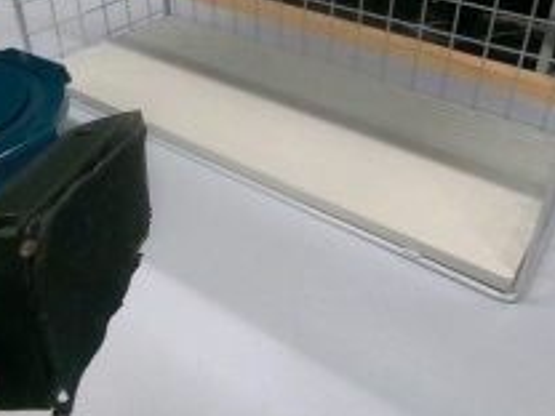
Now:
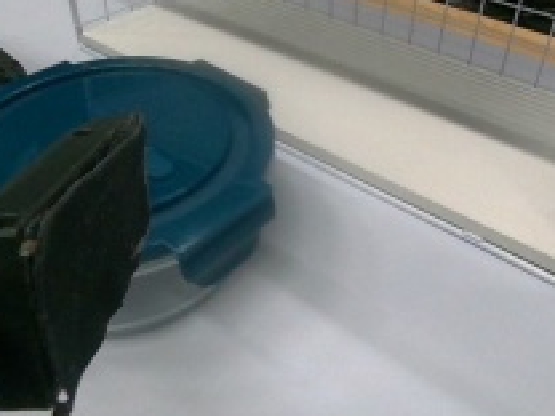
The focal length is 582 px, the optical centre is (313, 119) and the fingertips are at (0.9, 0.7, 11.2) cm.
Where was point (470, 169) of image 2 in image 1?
[410, 189]
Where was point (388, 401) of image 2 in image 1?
[326, 409]
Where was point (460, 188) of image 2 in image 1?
[399, 207]
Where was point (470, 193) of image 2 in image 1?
[409, 212]
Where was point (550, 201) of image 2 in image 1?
[485, 217]
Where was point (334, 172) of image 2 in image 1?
[280, 196]
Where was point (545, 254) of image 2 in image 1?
[478, 267]
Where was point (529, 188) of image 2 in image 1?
[466, 205]
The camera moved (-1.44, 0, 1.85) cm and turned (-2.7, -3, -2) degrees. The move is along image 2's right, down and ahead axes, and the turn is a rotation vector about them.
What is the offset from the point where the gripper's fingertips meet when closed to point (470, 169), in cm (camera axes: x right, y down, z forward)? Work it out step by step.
Match in image 1: (410, 189)
Lens distortion: small
Corrected for the turn = (410, 189) rotated by (2.7, 3, 2) degrees = (439, 166)
Parallax in x = 439 − 470 = -31 px
Pixels from centre = 439 − 313 = 126 px
Depth = (focal length × move right − pixels from centre × move ahead) ÷ parallax = (582 × (-1.44) − 126 × 1.85) ÷ (-31) = (-838.08 − 233.1) ÷ (-31) = -1071.18 ÷ (-31) = 34.6 cm
Right of the camera = (x − centre x) × depth ÷ focal length = (470 − 313) × 34.6 ÷ 582 = 9.3 cm
Down from the camera = (y − centre y) × depth ÷ focal length = (169 − 119) × 34.6 ÷ 582 = 3.0 cm
Offset = (right, down, depth) − fingertips = (9.3, 3.0, 34.6) − (0.9, 0.7, 11.2) = (8.4, 2.3, 23.4) cm
Would the fingertips close on that exact spot? no
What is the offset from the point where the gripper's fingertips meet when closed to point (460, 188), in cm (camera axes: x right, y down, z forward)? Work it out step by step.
Match in image 1: (399, 207)
Lens distortion: small
Corrected for the turn = (399, 207) rotated by (2.7, 3, 2) degrees = (427, 183)
Parallax in x = 427 − 460 = -33 px
Pixels from centre = 427 − 313 = 114 px
Depth = (focal length × move right − pixels from centre × move ahead) ÷ parallax = (582 × (-1.44) − 114 × 1.85) ÷ (-33) = (-838.08 − 210.9) ÷ (-33) = -1048.98 ÷ (-33) = 31.8 cm
Right of the camera = (x − centre x) × depth ÷ focal length = (460 − 313) × 31.8 ÷ 582 = 8.0 cm
Down from the camera = (y − centre y) × depth ÷ focal length = (188 − 119) × 31.8 ÷ 582 = 3.8 cm
Offset = (right, down, depth) − fingertips = (8.0, 3.8, 31.8) − (0.9, 0.7, 11.2) = (7.1, 3.1, 20.6) cm
Would the fingertips close on that exact spot? no
